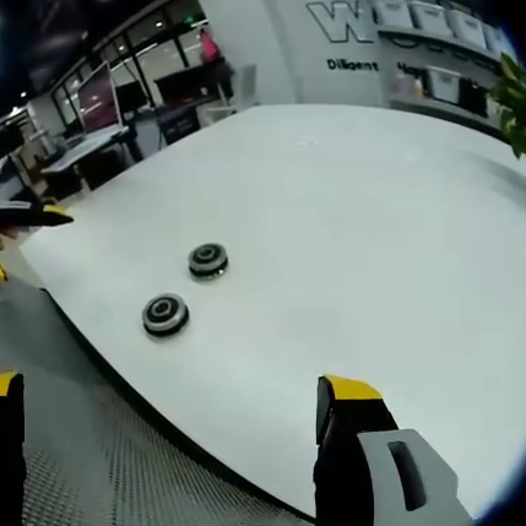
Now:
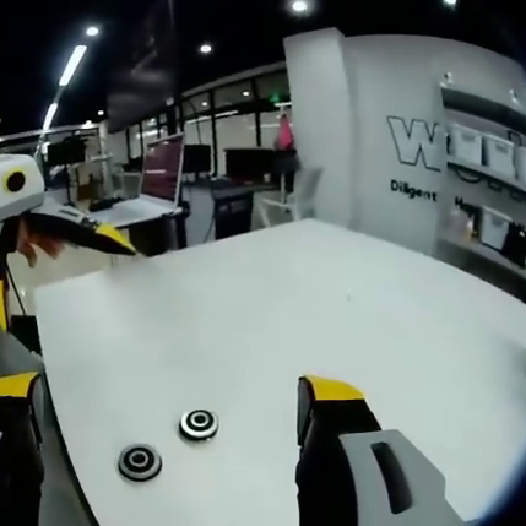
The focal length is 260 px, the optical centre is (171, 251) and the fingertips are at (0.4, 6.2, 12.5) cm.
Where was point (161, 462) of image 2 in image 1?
[186, 306]
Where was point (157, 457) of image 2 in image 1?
[180, 302]
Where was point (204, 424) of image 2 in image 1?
[211, 256]
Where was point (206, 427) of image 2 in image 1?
[215, 257]
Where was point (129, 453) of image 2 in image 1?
[151, 306]
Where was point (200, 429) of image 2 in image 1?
[209, 261]
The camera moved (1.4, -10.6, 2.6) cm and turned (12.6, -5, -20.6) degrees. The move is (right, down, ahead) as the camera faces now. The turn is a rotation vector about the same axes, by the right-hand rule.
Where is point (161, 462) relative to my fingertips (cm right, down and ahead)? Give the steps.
Match in image 1: (186, 306)
Lens distortion: too large to triangulate
Depth ≈ 20.1 cm
Right of the camera ≈ -0.9 cm
Down from the camera ≈ 21.6 cm
Offset = (right, down, depth) − fingertips = (-0.9, 21.6, 20.1) − (0.4, 6.2, 12.5) = (-1.3, 15.4, 7.6) cm
Between the fingers? no
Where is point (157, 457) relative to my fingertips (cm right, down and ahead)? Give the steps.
Match in image 1: (180, 302)
Lens distortion: too large to triangulate
Depth ≈ 19.8 cm
Right of the camera ≈ -1.4 cm
Down from the camera ≈ 20.6 cm
Offset = (right, down, depth) − fingertips = (-1.4, 20.6, 19.8) − (0.4, 6.2, 12.5) = (-1.8, 14.4, 7.3) cm
Between the fingers? no
